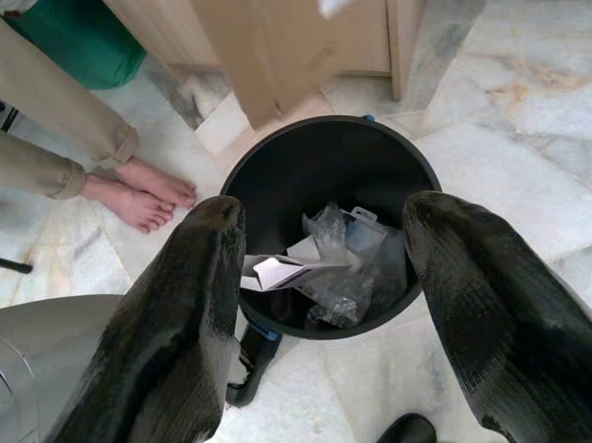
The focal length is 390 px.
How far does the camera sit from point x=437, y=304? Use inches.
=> around 3.3 in
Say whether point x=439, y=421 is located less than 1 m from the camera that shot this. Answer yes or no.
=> yes
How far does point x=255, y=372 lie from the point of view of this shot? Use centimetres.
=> around 59.2 cm
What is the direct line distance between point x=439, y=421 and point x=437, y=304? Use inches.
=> around 24.4 in
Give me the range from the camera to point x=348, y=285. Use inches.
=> around 22.5 in
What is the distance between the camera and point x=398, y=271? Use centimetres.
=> around 58.9 cm
